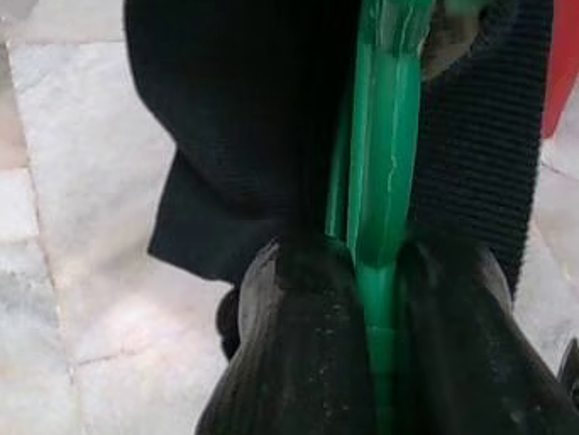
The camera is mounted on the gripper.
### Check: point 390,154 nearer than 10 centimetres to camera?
yes

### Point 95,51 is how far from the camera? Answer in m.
About 1.044 metres.

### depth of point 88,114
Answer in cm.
99.1 centimetres.

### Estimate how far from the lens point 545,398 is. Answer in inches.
The camera is 2.4 inches from point 545,398.

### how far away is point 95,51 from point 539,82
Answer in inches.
Best guess: 39.9 inches.

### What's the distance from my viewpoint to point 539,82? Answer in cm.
Point 539,82 sits about 11.7 centimetres away.

